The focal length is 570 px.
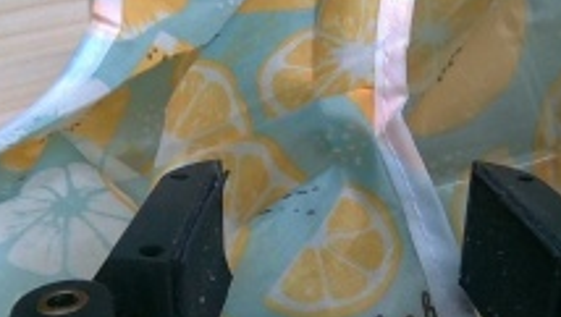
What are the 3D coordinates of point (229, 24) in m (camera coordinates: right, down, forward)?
(-0.013, -0.034, 0.152)

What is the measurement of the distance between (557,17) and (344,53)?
4.4 centimetres

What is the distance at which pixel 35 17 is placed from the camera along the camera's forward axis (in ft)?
0.834

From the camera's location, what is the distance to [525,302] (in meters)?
0.077

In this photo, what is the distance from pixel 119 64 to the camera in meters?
0.158

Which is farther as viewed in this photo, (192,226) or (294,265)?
(294,265)

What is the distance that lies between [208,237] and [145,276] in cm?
1.9

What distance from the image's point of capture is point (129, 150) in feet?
0.537

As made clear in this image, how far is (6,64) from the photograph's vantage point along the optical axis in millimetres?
239

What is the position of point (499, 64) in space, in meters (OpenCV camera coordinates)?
(0.047, -0.020, 0.120)

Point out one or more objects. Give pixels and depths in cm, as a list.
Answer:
- cloth [541, 61]: 11.7 cm

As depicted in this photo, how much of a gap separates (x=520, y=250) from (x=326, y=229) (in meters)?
0.043

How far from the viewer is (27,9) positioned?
0.256m

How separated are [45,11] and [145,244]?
0.686ft

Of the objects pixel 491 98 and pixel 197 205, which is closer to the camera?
pixel 197 205

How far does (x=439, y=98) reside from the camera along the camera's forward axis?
12.6 centimetres

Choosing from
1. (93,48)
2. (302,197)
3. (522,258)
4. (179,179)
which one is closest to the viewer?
(522,258)

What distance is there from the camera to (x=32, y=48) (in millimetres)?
245
